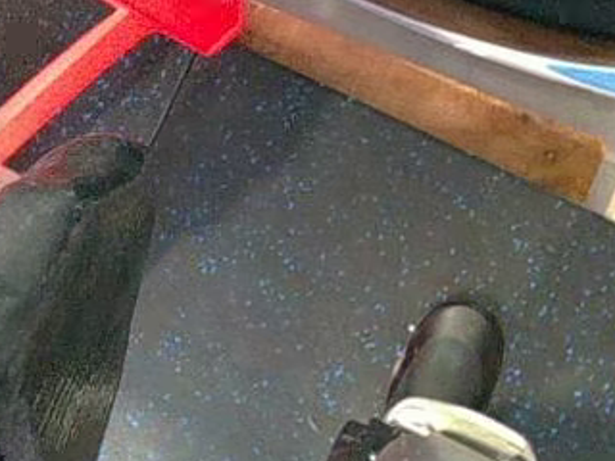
Is point [66, 394] nearer than 10 centimetres to the camera or not? Reply YES or NO.
YES
Determine the additional camera distance of point [295, 319] over point [108, 208].
about 56.9 centimetres
Need depth of point [185, 0] from the camera.
about 50.3 centimetres
Depth reading at point [523, 252]?
about 61.7 centimetres
From the viewpoint of this shot, is point [504, 237] under 100 centimetres away? Reply YES or NO.
YES
How far is point [448, 171] away from point [295, 319]?
about 17.3 centimetres
For this image, determine the depth of point [448, 171].
about 62.3 centimetres
Estimate the real-world distance between point [523, 252] and point [504, 237].
about 1.9 centimetres
